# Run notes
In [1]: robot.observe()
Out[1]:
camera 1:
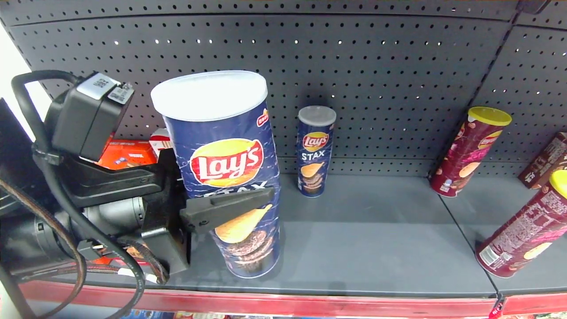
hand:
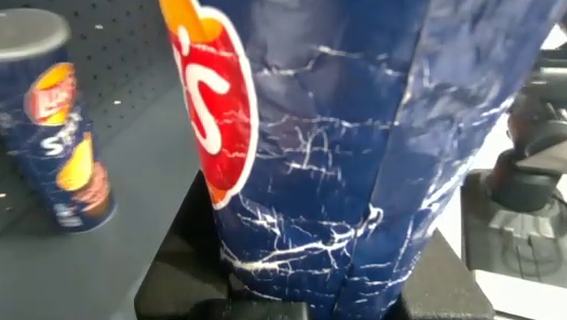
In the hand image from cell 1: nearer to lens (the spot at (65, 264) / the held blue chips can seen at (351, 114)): held blue chips can seen at (351, 114)
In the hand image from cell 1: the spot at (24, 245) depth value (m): 0.326
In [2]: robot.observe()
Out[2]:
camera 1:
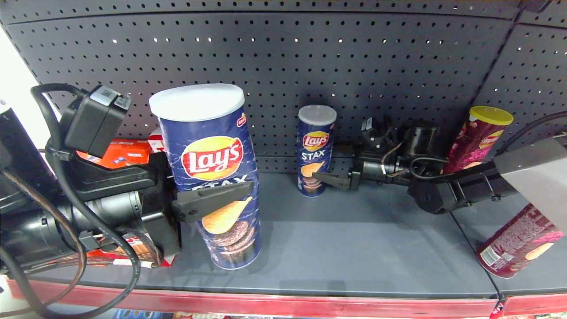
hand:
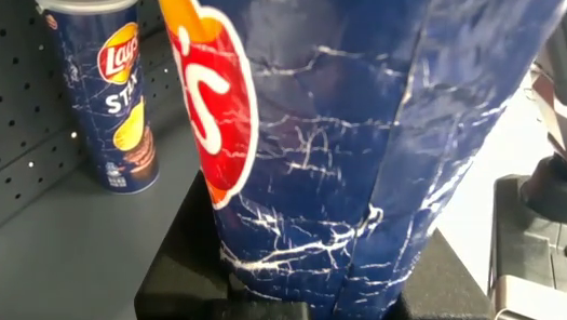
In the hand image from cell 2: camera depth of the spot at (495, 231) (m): 0.501
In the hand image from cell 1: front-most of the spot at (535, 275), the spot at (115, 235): spot at (115, 235)
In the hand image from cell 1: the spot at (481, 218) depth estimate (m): 0.502
